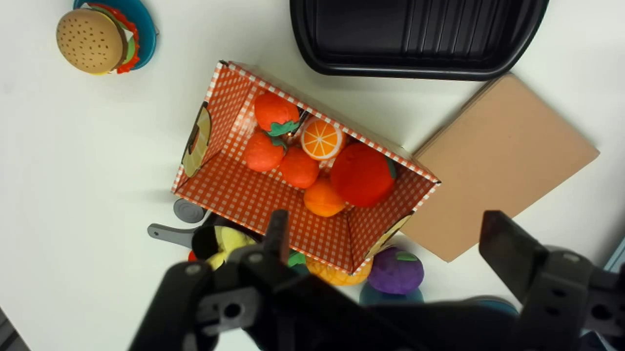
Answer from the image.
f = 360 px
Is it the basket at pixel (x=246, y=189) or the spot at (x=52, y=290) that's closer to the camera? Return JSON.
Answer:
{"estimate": "basket at pixel (x=246, y=189)"}
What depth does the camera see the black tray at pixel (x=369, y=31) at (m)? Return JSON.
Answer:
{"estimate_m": 0.410}
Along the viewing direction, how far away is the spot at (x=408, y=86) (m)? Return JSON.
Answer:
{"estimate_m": 0.439}
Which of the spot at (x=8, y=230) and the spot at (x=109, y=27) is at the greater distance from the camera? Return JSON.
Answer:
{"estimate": "spot at (x=8, y=230)"}
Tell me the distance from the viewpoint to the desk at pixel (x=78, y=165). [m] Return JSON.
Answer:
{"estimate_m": 0.545}
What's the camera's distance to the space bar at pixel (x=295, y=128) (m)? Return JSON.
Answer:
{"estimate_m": null}
